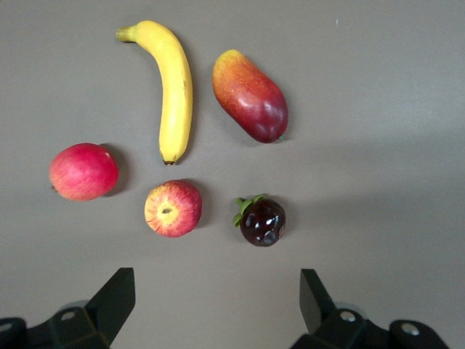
(1) From the camera's view, which side of the gripper, right or left, is opposite the side the dark maroon fruit near (260, 219) is on?
(A) left (B) right
Solution: A
(2) After the wrist spins the camera 180 degrees about its viewing axis, where does the banana near (149, 34) appear, left or right?
(A) left (B) right
Solution: B
(3) Which of the gripper's sides, left or right, faces away from the banana near (149, 34) from the wrist camera's view?
(A) right (B) left
Solution: A
(4) Which direction, left or right, is a sideways-moving arm going if it passes over the dark maroon fruit near (260, 219) before the apple near (173, 203)?
(A) right (B) left
Solution: B
(5) Suppose the image is mirrored top-to-bottom; is the dark maroon fruit near (260, 219) then positioned higher in it than the banana near (149, 34)?
(A) yes (B) no
Solution: A
